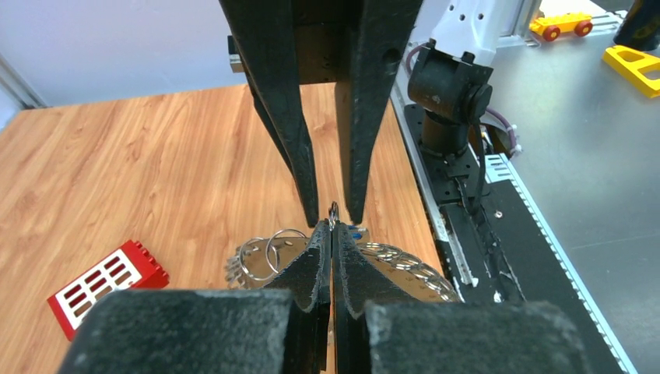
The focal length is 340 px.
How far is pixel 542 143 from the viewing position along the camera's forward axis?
47.8cm

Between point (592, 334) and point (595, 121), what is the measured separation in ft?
1.107

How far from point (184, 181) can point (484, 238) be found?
1.351 feet

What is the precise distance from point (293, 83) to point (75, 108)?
0.715 m

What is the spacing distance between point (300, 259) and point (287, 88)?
2.49 inches

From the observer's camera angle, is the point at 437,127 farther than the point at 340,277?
Yes

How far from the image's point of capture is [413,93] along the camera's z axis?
0.400 meters

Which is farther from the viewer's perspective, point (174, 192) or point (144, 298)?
point (174, 192)

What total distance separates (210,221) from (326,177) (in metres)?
0.165

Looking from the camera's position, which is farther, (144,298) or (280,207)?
(280,207)

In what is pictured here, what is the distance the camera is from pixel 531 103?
0.536 m

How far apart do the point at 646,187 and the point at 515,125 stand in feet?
0.564

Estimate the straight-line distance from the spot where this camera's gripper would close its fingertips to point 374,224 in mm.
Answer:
272

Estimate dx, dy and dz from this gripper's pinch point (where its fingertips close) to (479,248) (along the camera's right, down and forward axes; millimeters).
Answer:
(164, 50, 233)

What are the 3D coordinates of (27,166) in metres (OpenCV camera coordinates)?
(-0.501, -0.039, 0.540)

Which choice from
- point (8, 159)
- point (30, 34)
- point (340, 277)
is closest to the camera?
point (340, 277)

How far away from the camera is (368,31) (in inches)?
4.51

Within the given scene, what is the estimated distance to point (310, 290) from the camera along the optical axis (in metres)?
0.079

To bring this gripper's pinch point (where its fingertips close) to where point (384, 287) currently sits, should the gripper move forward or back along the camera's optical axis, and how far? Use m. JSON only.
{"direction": "back", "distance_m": 0.067}

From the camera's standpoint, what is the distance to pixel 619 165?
0.442 meters

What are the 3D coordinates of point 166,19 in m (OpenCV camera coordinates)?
(-0.312, -0.312, 0.611)

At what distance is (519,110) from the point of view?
528mm

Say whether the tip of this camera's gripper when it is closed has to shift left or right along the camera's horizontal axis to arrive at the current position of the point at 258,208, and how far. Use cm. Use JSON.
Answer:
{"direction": "left", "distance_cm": 10.1}

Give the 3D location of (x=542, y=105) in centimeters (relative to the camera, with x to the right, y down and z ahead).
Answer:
(32.9, -13.4, 53.1)

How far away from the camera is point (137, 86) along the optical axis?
0.703 metres

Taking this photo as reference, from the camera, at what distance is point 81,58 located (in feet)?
2.119

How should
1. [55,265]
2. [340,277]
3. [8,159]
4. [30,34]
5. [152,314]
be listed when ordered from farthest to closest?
1. [30,34]
2. [8,159]
3. [55,265]
4. [340,277]
5. [152,314]
